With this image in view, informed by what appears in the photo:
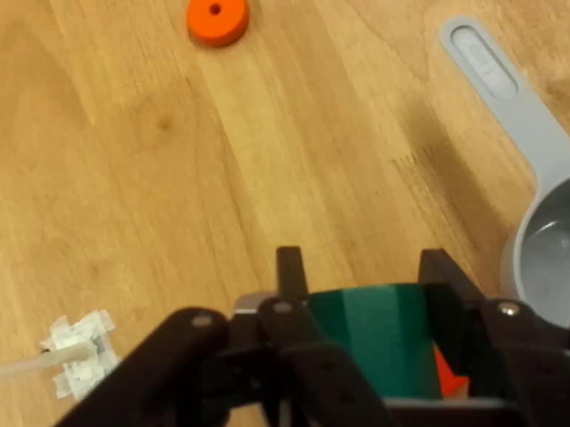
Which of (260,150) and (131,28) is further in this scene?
(131,28)

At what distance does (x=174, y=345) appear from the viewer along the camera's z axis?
0.108 metres

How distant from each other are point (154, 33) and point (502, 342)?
288 millimetres

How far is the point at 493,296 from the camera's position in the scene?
10.72 inches

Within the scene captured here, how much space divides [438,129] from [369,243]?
7.1 centimetres

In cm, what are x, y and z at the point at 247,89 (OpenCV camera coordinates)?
(-2.2, -7.2, 31.4)

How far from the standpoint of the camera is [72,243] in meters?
0.315

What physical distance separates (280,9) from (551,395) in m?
0.277

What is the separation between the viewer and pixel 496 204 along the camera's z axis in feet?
0.917

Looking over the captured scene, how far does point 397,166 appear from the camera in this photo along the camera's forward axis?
291 mm

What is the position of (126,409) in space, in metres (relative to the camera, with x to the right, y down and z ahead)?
(-0.027, 0.033, 0.090)

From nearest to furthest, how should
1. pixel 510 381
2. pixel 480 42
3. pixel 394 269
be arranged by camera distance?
pixel 510 381, pixel 480 42, pixel 394 269

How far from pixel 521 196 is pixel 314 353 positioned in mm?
214

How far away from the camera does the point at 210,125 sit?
314mm

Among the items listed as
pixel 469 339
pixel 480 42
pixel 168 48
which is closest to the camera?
pixel 469 339

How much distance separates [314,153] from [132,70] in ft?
0.415

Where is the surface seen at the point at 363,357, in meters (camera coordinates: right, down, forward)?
(0.022, 0.040, 0.150)

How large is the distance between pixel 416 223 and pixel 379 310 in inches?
5.54

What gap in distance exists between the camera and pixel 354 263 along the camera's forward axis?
28.6 centimetres

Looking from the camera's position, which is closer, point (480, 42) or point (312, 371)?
point (312, 371)

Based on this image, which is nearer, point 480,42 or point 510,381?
point 510,381

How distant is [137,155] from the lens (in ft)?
1.044

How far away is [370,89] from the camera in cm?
30.2
